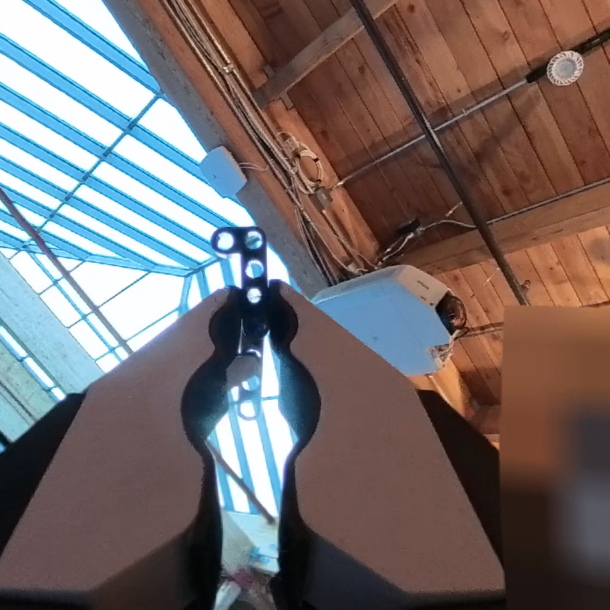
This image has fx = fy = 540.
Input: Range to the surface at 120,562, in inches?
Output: Roughly 2.5 in
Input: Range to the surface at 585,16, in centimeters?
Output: Roughly 229.4 cm
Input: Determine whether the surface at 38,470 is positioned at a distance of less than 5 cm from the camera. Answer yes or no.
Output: No
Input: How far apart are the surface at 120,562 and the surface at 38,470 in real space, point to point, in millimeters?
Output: Roughly 22 mm
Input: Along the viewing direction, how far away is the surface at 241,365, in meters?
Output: Roughly 0.128 m
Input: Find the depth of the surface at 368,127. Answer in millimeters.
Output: Roughly 3034 mm
